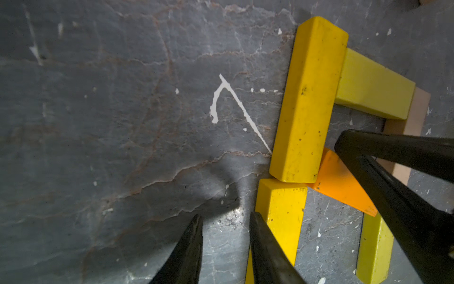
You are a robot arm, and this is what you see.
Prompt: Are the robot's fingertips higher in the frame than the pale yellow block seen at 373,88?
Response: no

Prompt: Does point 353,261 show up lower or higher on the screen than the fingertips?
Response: lower

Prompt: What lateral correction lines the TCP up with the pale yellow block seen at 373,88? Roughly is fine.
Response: right: 4 inches

